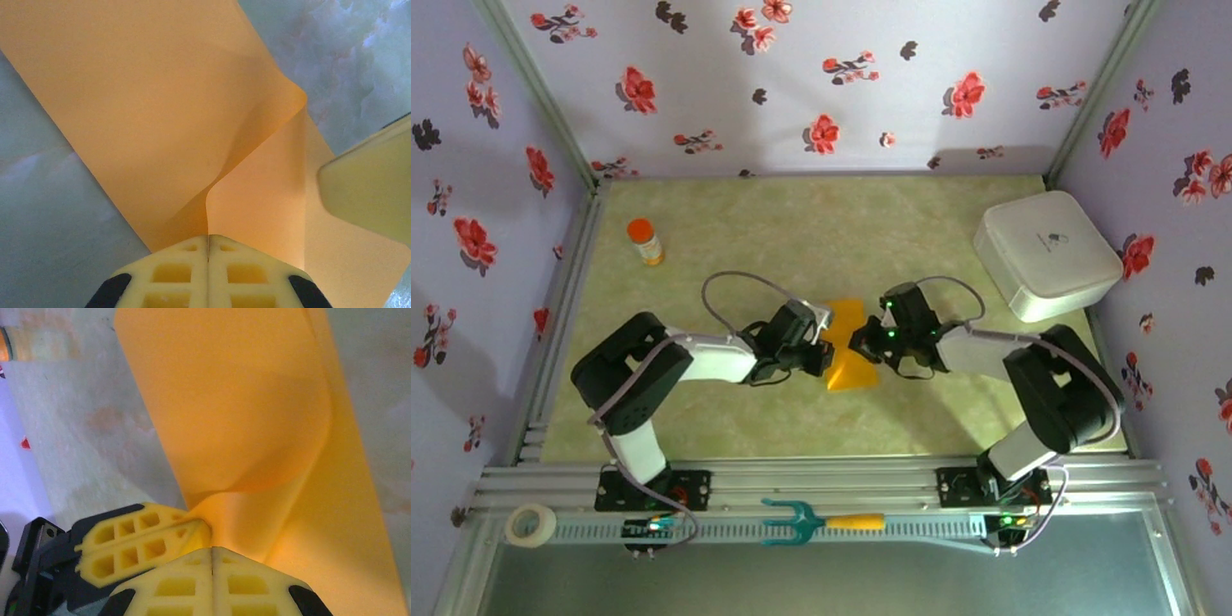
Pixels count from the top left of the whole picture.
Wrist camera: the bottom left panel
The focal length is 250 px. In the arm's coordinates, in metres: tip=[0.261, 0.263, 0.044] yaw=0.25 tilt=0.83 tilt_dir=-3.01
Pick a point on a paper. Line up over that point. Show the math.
Paper: at (238, 392)
Where the gripper would land: (262, 525)
Gap right in the image ≈ -0.014 m
Gap up in the image ≈ 0.057 m
Image right, in the arm's axes = (cos(yaw), sin(yaw)) = (cos(0.25), sin(0.25)) = (0.969, 0.247)
Image up, in the arm's axes = (-sin(yaw), cos(yaw)) = (-0.247, 0.969)
Move = gap right · image right + gap up · image up = -0.014 · (0.969, 0.247) + 0.057 · (-0.247, 0.969) = (-0.028, 0.052) m
New position = tip + move = (0.261, 0.263) + (-0.028, 0.052) = (0.233, 0.315) m
Length of the move = √((-0.028)² + 0.052²) = 0.059 m
Lined up to begin with (within 0.02 m)? 0.059 ≥ 0.02, so no
